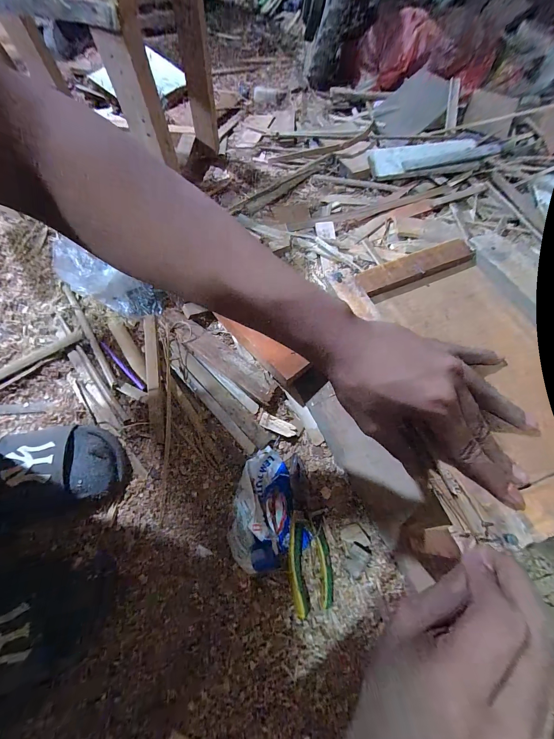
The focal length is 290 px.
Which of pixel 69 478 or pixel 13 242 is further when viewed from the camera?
pixel 13 242

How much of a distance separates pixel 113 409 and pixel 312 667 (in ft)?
1.357

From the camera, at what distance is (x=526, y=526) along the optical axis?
0.198m

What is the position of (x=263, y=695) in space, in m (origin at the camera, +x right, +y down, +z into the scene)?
(-0.014, 0.343, 0.310)

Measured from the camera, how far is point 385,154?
0.711 m

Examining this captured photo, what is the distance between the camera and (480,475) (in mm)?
204

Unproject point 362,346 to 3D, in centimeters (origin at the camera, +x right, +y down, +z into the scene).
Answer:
(6.6, -1.8, 22.6)

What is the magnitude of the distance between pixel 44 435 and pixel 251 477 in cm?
28.5

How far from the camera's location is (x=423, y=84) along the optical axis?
804 mm

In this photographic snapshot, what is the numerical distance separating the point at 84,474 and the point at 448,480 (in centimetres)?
41.7

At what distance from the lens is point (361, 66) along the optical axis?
2.918 feet

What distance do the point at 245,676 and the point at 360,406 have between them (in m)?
0.326

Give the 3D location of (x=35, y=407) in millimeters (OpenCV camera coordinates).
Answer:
(-376, 59, 458)

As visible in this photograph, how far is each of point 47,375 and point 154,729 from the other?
0.461 metres

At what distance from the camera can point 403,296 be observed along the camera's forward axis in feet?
1.020

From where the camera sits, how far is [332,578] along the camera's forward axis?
0.356 m

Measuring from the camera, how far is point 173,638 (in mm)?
330

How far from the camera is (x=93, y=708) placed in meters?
0.309

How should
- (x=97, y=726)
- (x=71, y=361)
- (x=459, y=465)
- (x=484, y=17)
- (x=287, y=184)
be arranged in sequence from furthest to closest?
(x=484, y=17) → (x=287, y=184) → (x=71, y=361) → (x=97, y=726) → (x=459, y=465)

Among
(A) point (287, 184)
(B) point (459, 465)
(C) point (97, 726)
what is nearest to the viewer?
(B) point (459, 465)

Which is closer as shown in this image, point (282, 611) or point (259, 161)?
point (282, 611)

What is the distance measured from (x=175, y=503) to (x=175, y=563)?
0.068 metres

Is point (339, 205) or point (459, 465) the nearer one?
point (459, 465)
